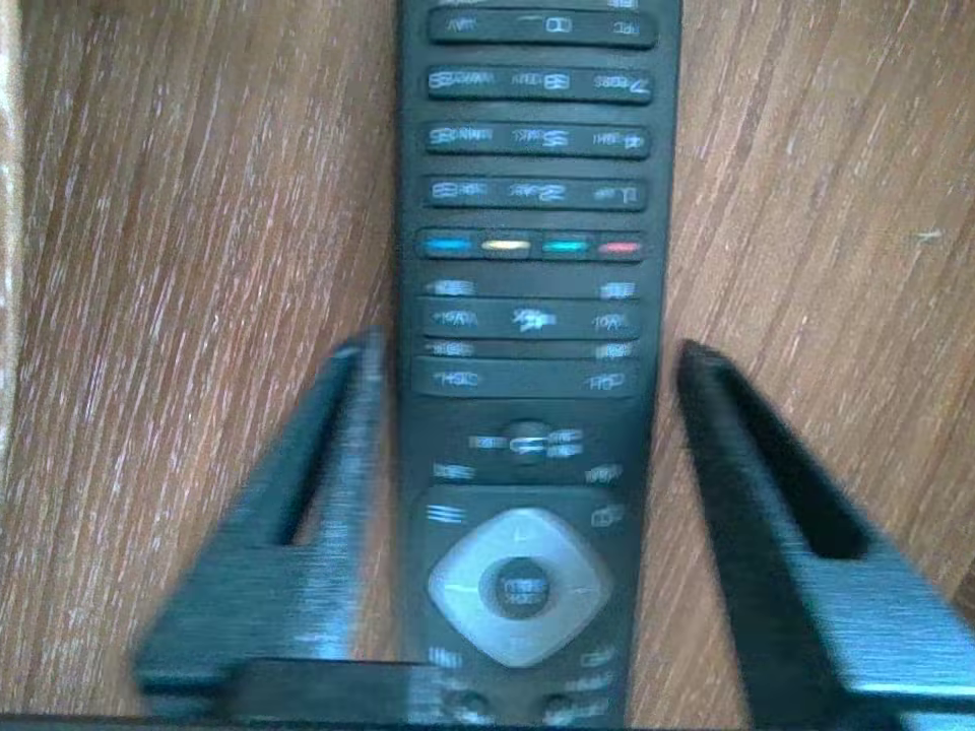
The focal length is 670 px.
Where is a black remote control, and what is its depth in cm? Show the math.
Position in the image: (538, 77)
Edges: (399, 361), (657, 363)
Span in pixels = √((657 − 399)² + (363 − 361)²) = 258 px
True span ≈ 4.3 cm
Depth = focal length × true span ÷ span in pixels = 670 × 4.3 ÷ 258 = 11.2 cm
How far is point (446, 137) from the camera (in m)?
0.10
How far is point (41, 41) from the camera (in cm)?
12.4
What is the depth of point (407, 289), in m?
0.11
